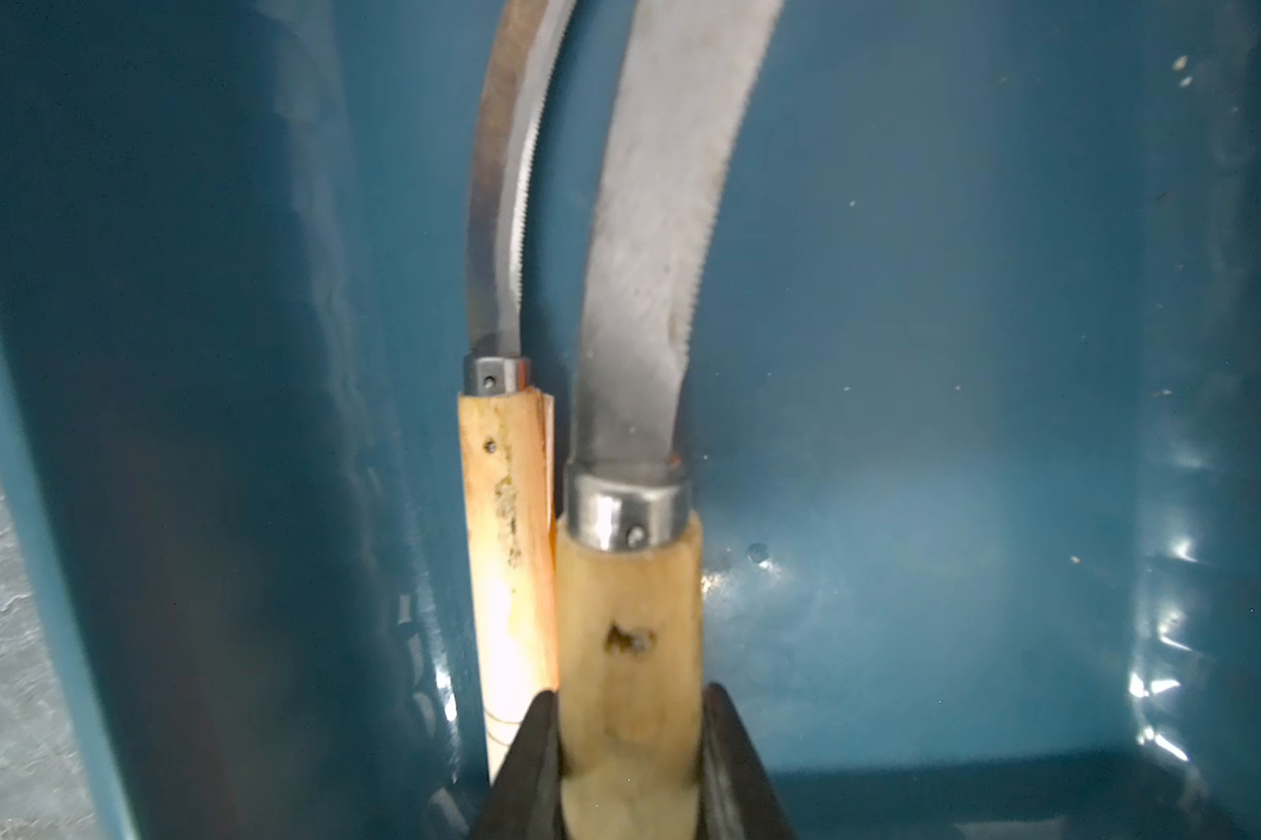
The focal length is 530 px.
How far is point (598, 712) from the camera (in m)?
0.068
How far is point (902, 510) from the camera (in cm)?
13.9
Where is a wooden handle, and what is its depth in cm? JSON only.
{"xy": [629, 599], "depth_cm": 6.5}
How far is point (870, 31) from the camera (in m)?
0.123
